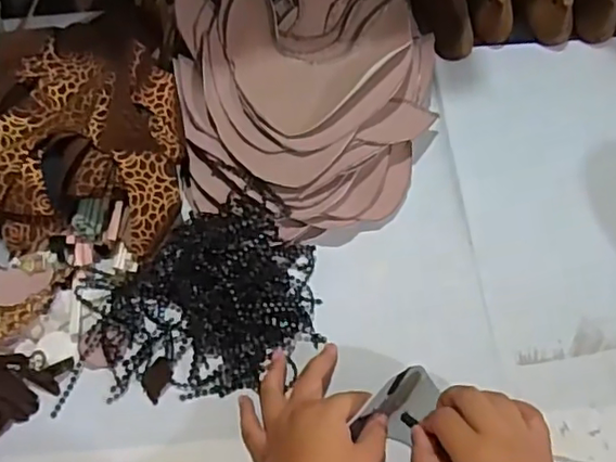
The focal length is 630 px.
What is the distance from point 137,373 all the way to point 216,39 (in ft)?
1.00

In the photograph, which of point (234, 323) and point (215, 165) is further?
point (215, 165)

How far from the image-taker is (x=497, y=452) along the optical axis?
15.23 inches

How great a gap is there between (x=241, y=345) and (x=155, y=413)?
81mm

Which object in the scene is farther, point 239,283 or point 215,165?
point 215,165

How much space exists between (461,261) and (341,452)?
20.1 centimetres

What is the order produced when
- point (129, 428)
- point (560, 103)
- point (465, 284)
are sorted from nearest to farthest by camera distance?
1. point (129, 428)
2. point (465, 284)
3. point (560, 103)

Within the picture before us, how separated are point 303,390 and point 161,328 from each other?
5.21 inches

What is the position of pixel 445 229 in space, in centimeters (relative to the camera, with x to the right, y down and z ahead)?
(11.8, -0.1, 53.6)

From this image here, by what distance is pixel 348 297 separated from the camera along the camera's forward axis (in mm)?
513

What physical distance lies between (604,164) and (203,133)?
1.183 feet

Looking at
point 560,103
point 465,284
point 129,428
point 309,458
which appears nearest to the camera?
point 309,458

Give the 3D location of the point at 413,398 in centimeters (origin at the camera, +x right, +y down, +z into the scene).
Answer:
(7.9, 12.5, 46.6)

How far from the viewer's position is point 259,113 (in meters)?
0.54

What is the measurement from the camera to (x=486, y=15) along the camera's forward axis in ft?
2.03

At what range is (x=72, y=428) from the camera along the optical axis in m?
0.47

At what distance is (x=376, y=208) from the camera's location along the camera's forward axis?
0.54 m

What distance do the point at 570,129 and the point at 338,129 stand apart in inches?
8.92

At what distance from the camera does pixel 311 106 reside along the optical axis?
0.53m

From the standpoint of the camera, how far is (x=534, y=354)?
0.48 m

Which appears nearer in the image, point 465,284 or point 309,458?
point 309,458

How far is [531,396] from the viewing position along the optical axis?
466 mm

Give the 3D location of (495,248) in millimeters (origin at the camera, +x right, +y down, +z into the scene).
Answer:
(158, 15, 527)
